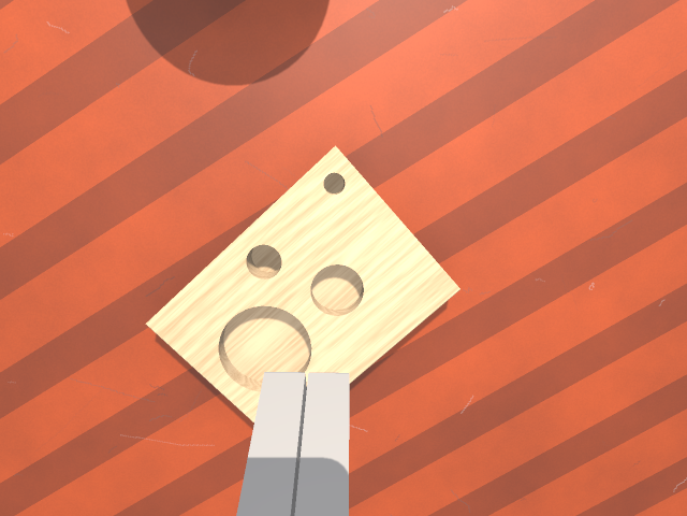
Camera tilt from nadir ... 12 deg
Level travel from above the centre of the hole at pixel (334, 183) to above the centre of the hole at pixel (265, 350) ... 7.8 cm
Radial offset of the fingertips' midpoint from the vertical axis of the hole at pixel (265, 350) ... 3.0 cm
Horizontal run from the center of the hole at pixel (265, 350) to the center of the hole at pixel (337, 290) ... 4.2 cm
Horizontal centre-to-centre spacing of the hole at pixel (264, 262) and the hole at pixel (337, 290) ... 3.3 cm
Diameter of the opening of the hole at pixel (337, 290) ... 2.3 cm
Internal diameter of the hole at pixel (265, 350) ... 4.1 cm
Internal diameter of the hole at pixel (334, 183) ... 0.9 cm
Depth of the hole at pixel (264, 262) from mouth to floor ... 1.3 cm
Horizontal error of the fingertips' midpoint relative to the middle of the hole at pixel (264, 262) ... 2.9 cm
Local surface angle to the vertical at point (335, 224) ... 90 deg
